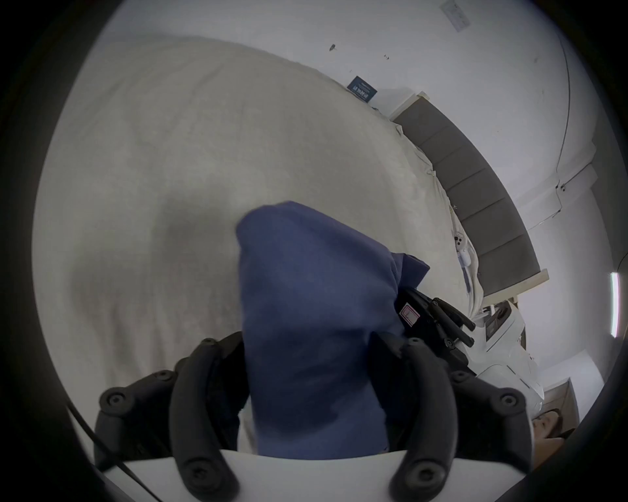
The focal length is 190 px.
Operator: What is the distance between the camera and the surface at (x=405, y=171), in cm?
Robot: 46.1 cm
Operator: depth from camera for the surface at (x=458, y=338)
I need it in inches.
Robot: 4.9 in
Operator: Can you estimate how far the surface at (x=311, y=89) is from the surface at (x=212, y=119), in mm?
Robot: 384 mm
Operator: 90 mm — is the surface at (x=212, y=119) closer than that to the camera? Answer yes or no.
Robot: no
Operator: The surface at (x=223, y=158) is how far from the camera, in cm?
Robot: 14.6 cm
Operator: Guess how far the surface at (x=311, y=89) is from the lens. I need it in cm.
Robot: 37.6 cm
